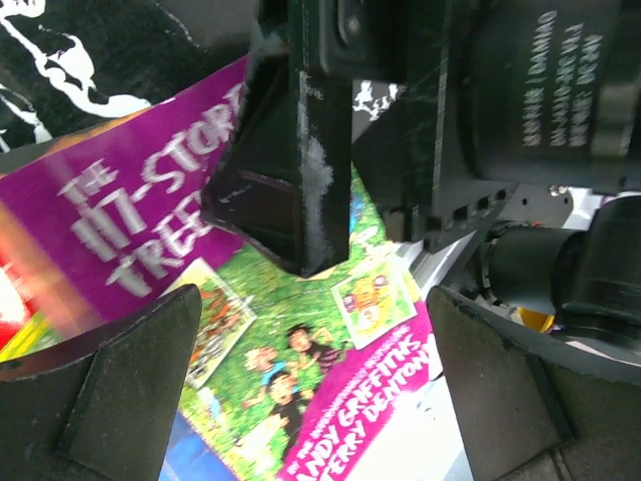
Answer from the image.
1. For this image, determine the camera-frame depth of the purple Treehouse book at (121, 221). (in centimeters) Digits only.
15.7
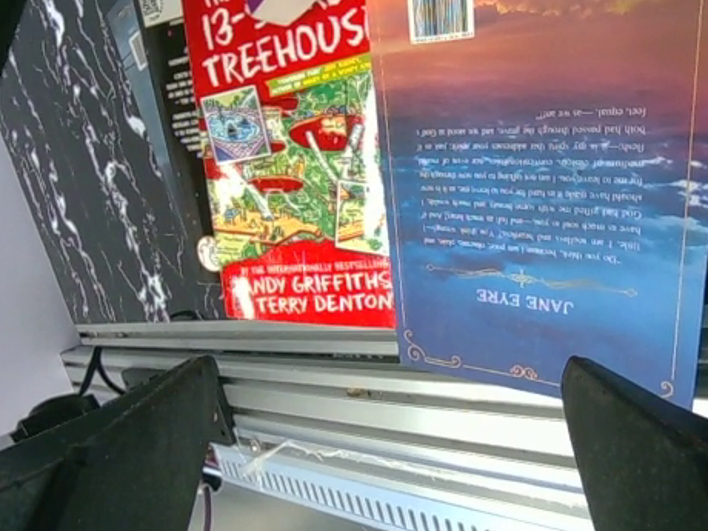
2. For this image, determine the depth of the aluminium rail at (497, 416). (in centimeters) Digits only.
34.2
